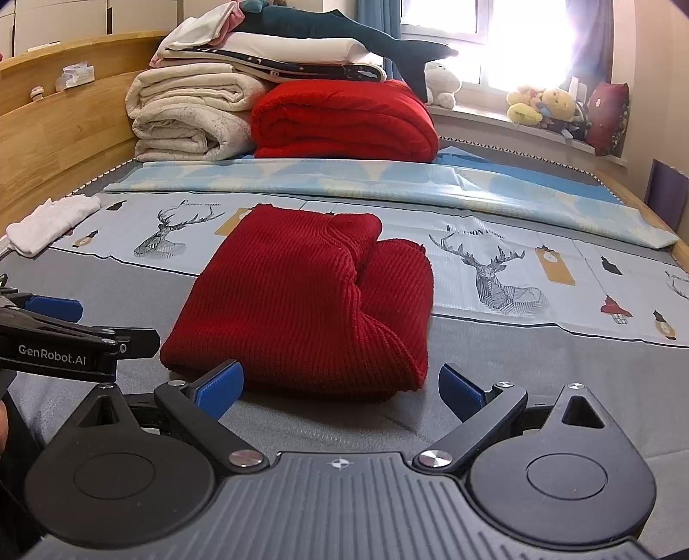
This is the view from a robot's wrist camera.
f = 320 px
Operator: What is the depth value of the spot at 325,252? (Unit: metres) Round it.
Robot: 0.33 metres
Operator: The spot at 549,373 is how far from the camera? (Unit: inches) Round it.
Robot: 12 inches
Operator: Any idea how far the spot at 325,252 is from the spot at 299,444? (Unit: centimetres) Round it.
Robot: 19 centimetres
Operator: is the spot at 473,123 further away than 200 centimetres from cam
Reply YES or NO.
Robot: NO
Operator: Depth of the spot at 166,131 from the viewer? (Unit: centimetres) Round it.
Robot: 96 centimetres
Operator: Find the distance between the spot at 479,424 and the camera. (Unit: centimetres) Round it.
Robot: 7 centimetres
